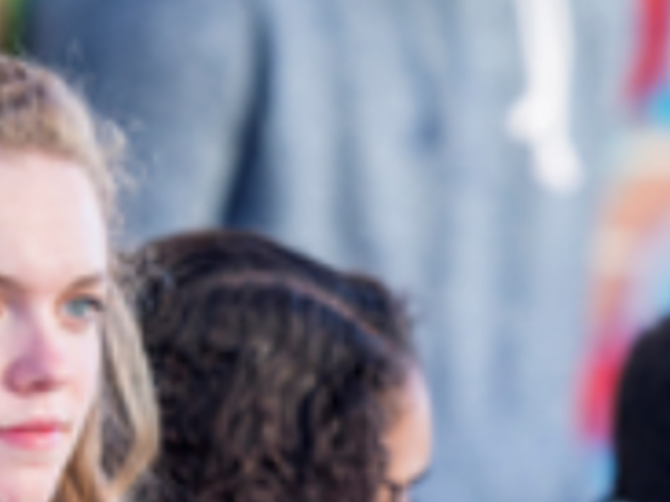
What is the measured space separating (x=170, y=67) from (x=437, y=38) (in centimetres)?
87

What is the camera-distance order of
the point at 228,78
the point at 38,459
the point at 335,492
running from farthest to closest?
the point at 228,78 > the point at 335,492 > the point at 38,459

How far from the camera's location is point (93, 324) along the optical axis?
5418 millimetres

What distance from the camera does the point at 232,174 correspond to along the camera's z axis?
29.9ft

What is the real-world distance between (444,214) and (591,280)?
1.24m

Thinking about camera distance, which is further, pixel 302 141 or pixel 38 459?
pixel 302 141

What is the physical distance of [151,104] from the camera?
8856mm

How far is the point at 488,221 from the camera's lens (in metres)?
9.83

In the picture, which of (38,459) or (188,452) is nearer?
(38,459)

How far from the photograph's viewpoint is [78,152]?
5480 mm

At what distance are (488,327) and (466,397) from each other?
0.59 ft

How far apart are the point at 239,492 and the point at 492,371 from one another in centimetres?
353

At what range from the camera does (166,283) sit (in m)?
6.49

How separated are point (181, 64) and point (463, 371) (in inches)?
38.4

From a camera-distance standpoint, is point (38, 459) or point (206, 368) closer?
point (38, 459)

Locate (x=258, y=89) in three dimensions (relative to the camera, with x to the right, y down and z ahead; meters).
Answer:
(-0.11, -0.24, 9.13)

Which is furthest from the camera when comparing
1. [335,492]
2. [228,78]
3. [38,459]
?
[228,78]

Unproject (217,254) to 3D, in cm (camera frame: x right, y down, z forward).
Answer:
(-12, 0, 662)

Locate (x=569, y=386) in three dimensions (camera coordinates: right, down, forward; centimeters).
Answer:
(38, 22, 1017)

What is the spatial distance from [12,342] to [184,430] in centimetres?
113

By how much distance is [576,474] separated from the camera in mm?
10206

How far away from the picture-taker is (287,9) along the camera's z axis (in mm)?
9181

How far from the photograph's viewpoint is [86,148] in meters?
5.51
